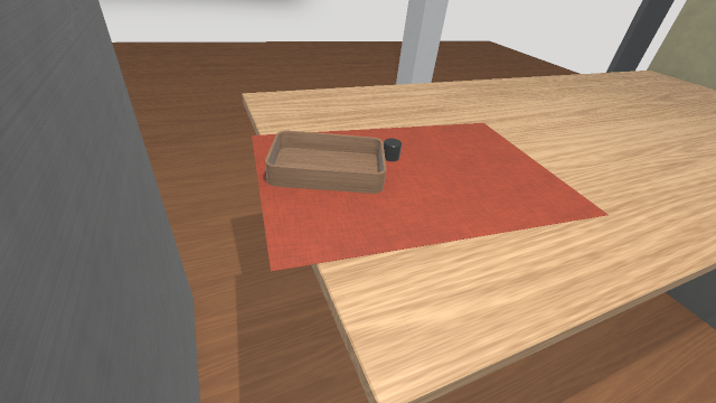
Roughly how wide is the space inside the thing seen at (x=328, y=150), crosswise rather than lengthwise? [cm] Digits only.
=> 13.2
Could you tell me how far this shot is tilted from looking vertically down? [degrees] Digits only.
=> 53
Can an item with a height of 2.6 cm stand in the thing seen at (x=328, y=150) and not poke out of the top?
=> yes
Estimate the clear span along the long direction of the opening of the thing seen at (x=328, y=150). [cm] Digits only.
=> 20.4
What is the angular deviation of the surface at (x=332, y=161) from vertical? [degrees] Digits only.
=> 90
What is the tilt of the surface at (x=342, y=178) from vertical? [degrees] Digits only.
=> 0
